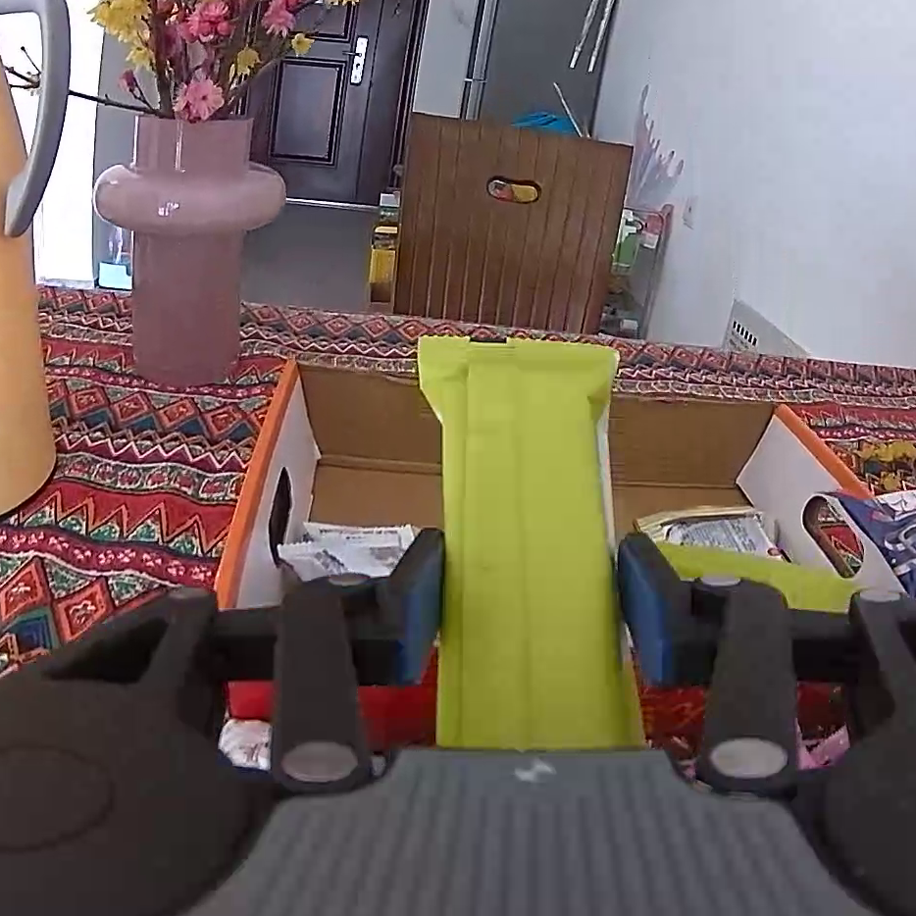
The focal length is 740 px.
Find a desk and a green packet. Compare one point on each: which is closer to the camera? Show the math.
Desk: at (134, 458), depth: about 40.9 cm
Green packet: at (522, 548), depth: about 13.0 cm
Comparison: 13.0 < 40.9
Closer: green packet
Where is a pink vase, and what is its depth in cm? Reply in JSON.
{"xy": [187, 254], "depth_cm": 48.0}
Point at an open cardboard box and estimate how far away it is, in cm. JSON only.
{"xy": [341, 434], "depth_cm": 44.0}
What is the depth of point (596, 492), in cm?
13.9
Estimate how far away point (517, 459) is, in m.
0.143
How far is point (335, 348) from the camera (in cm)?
62.8
